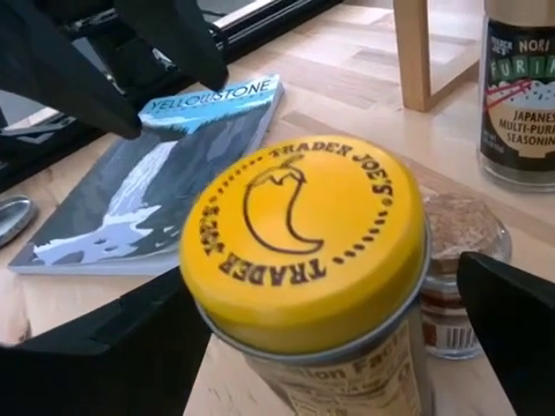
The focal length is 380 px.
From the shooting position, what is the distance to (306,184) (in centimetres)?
7.5

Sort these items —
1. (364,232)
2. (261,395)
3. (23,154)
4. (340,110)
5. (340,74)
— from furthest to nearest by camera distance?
1. (23,154)
2. (340,74)
3. (340,110)
4. (261,395)
5. (364,232)

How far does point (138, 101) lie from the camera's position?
407 mm

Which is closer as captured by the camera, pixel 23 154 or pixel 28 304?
pixel 28 304

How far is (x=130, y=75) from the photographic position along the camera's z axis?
15.75 inches

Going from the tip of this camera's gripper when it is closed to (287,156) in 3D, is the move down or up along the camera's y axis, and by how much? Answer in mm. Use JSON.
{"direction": "up", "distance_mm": 30}

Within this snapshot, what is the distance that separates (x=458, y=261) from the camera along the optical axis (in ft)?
0.352

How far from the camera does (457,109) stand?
25.7cm

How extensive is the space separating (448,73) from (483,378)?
0.753 ft

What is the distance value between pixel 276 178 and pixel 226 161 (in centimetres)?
20.9

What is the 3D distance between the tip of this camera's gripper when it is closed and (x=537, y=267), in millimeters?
108

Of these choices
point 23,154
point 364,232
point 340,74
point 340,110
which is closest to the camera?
point 364,232

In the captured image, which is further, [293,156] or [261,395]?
[261,395]

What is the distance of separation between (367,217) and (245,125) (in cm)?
26.0

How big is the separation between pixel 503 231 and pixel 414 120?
164mm

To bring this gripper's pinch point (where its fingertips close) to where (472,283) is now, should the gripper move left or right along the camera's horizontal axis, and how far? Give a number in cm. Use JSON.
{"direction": "right", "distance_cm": 3.2}

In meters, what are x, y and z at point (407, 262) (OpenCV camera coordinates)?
(0.022, 0.009, 0.063)

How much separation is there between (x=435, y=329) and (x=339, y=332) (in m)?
0.087

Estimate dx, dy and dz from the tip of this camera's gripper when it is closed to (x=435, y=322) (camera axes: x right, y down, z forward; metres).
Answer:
(0.035, 0.022, 0.020)

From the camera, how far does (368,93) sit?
0.308 metres

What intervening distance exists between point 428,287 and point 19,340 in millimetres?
230

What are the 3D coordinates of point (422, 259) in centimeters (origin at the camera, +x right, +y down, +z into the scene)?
(2.7, 0.9, 6.8)

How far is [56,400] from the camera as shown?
4.7 cm

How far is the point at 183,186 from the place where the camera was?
0.274 meters

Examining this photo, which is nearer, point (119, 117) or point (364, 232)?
point (364, 232)

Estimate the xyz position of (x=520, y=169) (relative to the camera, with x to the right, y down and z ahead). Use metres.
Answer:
(0.123, -0.020, 0.179)

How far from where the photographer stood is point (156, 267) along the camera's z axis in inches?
8.86
